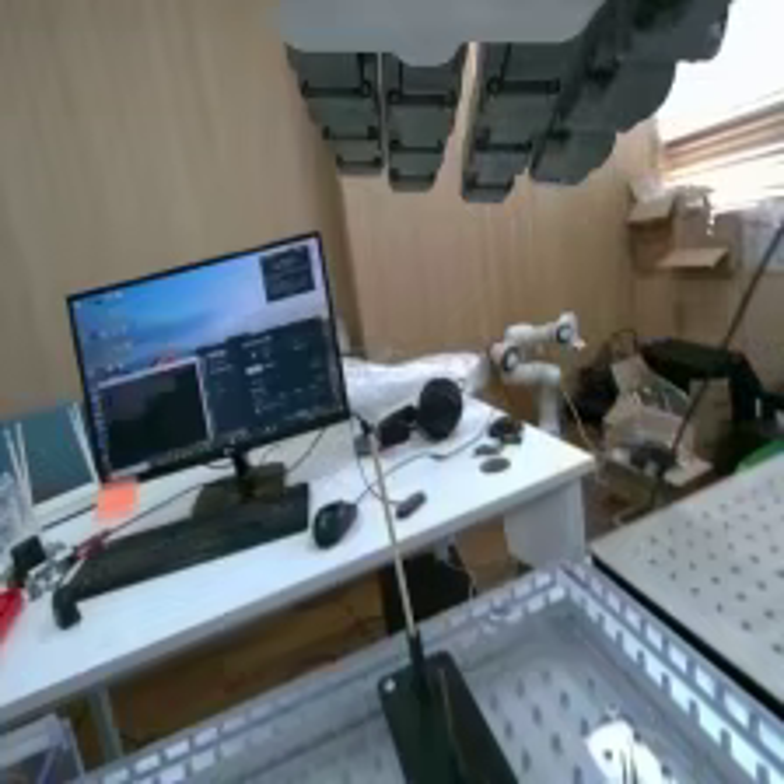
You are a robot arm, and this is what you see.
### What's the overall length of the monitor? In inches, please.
20.5 in

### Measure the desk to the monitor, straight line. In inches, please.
17.6 in

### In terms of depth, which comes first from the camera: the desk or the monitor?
the desk

